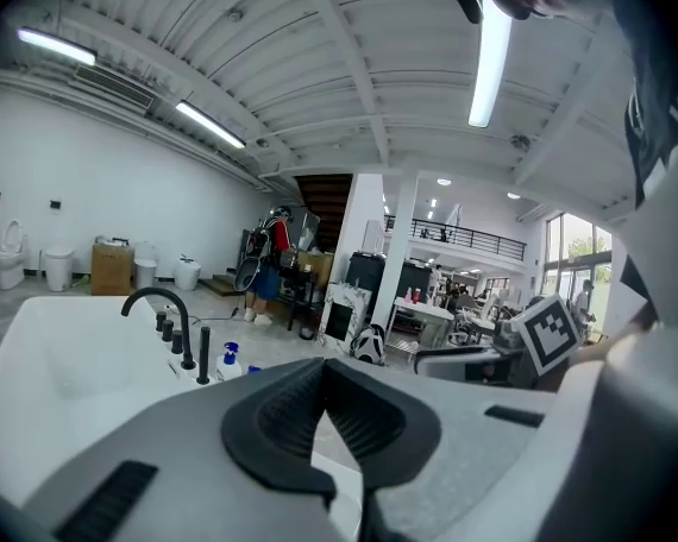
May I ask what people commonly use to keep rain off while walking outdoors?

An umbrella or raincoat

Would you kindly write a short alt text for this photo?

A wide-angle view past a gripper's dark jaws shows a white bathtub with a black faucet in a large, busy room.

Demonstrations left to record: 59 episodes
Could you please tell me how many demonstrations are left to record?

There are 59 episodes left to record.

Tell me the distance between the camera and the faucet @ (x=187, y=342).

0.46 m

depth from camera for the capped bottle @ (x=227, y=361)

0.39 m

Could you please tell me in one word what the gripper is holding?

Nothing

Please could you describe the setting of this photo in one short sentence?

It is a spacious indoor showroom or workshop with white walls, a high ceiling and an upper level with a railing.

